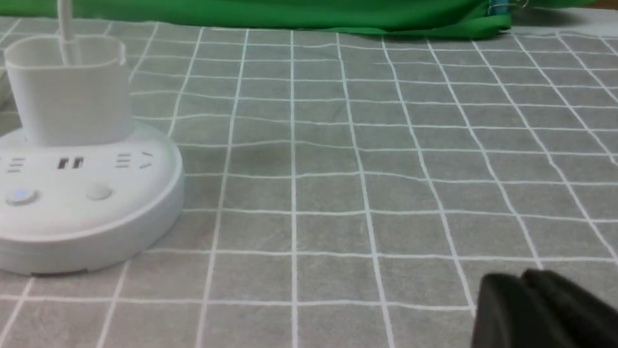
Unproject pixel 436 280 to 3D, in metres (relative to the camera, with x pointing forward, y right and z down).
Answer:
(0.351, 0.075, 0.063)

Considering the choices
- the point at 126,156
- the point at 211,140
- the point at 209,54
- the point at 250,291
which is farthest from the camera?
the point at 209,54

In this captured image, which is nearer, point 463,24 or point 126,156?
point 126,156

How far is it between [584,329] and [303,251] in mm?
278

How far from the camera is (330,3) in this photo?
661 mm

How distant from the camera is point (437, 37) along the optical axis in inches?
26.12

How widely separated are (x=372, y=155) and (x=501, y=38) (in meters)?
0.303

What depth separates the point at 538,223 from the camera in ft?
1.310

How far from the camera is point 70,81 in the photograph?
363mm

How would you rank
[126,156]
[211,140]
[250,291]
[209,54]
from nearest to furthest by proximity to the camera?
1. [250,291]
2. [126,156]
3. [211,140]
4. [209,54]

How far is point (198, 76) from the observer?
55.5 centimetres

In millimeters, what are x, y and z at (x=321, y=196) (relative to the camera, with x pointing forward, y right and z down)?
(412, 8, 15)

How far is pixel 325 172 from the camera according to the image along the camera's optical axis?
0.437 metres

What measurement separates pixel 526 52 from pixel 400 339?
0.434 metres

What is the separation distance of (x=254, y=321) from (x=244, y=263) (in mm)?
44

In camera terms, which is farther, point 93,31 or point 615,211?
point 93,31

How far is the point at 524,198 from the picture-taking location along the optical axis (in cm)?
42.1

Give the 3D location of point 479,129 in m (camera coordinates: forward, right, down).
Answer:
(0.499, 0.143, -0.037)

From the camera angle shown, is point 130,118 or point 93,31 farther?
point 93,31

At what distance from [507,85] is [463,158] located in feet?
0.493

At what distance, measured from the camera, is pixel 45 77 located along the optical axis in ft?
1.176

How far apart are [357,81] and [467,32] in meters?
0.176

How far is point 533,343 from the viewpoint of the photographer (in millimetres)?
90
